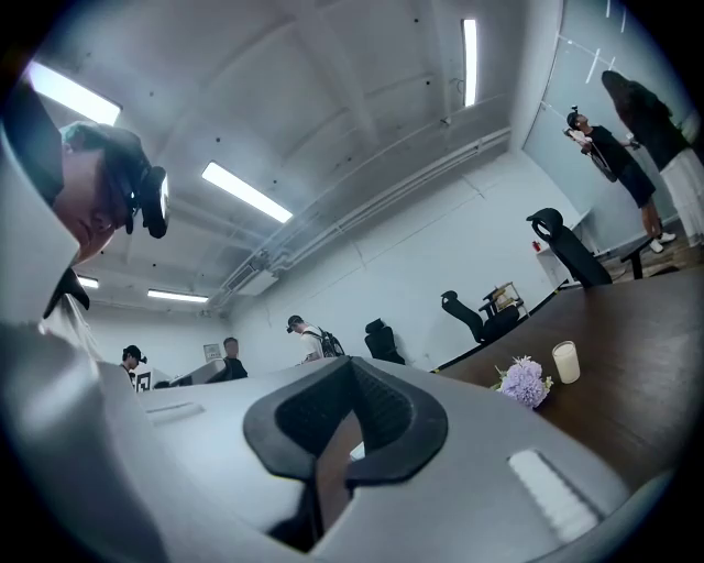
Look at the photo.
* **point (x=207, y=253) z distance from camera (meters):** 2.61
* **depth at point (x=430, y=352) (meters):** 2.26
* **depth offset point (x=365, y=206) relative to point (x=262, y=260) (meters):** -0.69
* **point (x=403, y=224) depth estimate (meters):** 2.79
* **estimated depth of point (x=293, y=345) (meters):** 3.26
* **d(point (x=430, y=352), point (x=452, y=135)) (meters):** 4.04
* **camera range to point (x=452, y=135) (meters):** 2.43
